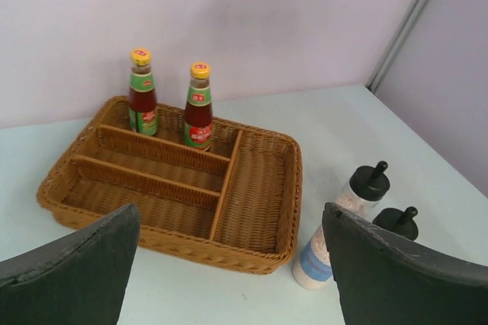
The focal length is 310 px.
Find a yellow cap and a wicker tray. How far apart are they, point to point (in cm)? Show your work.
Yellow cap: at (199, 70), depth ≈ 50.1 cm
Wicker tray: at (215, 197), depth ≈ 51.9 cm
Difference across the image ≈ 20.7 cm
Depth difference = 51.9 - 50.1 = 1.8 cm
Straight-line distance = √(difference across the image² + depth difference²) = √(20.7² + 1.8²) = 20.8 cm
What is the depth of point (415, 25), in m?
0.841
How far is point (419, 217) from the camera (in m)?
0.637
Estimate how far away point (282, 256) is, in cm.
45.7
